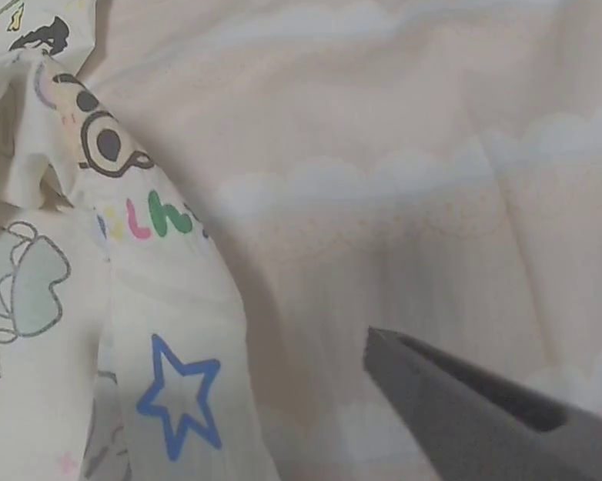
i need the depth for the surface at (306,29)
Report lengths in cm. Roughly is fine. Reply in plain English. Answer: The surface at (306,29) is at a depth of 16 centimetres.
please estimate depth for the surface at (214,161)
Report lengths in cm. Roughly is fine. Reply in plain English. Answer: The estimated depth of the surface at (214,161) from the camera is 14 centimetres.
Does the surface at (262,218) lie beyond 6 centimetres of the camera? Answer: Yes
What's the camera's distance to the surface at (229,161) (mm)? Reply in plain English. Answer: The surface at (229,161) sits 137 millimetres from the camera.
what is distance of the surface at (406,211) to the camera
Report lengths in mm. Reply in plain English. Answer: Looking through the camera, the surface at (406,211) is about 129 millimetres away.
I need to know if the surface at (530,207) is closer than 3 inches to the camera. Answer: No
